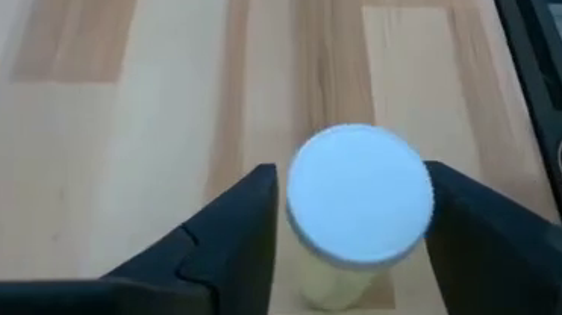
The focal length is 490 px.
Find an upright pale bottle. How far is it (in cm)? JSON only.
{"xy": [355, 212], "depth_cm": 8.1}
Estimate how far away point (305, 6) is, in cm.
19.3
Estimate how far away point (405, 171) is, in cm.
8.7
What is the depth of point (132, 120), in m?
0.164
